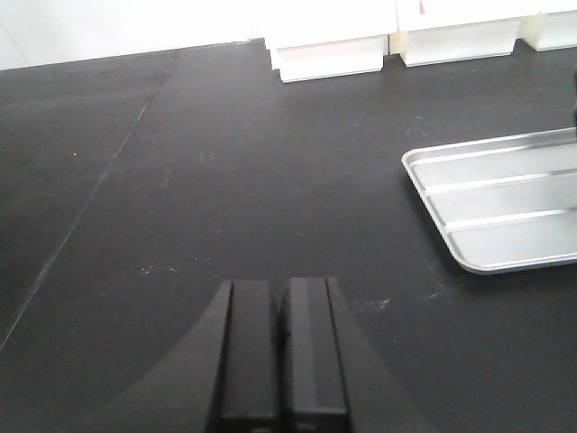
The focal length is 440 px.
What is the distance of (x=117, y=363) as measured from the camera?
26.8 centimetres

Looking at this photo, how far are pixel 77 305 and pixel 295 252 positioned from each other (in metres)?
0.156

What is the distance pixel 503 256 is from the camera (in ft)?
0.944

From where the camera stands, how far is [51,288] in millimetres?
327

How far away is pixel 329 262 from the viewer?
308 mm

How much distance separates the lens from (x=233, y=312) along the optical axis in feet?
0.321

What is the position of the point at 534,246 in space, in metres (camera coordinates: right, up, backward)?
(0.166, -0.031, -0.290)

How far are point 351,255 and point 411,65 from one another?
0.340 m

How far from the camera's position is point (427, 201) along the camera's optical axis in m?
0.329

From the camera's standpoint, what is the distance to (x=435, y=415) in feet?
0.717

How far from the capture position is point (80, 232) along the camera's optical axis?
37.7 centimetres

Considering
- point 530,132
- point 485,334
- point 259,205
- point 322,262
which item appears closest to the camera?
point 485,334

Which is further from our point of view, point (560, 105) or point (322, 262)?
point (560, 105)

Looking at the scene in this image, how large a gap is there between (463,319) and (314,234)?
119 mm

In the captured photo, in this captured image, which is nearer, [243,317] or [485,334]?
[243,317]

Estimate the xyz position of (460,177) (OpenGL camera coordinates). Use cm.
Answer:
(14.6, 1.7, -35.8)

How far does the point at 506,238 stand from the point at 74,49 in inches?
29.48

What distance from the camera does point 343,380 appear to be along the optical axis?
0.251 feet

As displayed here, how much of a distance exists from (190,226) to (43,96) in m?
0.452

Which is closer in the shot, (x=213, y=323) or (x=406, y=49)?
(x=213, y=323)

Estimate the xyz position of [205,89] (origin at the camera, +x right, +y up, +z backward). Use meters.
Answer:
(-0.101, 0.147, -0.597)

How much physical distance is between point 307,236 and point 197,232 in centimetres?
9.0

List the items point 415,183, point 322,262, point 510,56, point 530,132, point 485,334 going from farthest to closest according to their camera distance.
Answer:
point 510,56
point 530,132
point 415,183
point 322,262
point 485,334
